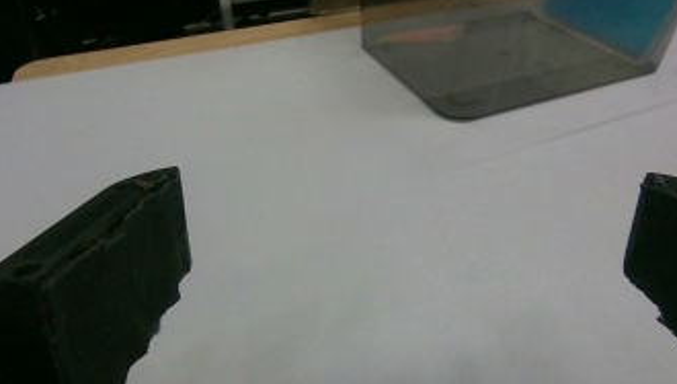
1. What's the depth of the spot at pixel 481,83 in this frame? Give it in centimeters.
29.5 cm
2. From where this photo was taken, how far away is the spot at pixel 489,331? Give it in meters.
0.189 m
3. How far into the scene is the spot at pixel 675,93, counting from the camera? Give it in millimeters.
336 mm
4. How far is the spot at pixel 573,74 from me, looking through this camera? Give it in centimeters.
32.2 cm
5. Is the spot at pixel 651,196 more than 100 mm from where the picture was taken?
No
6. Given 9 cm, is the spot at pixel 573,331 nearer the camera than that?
No
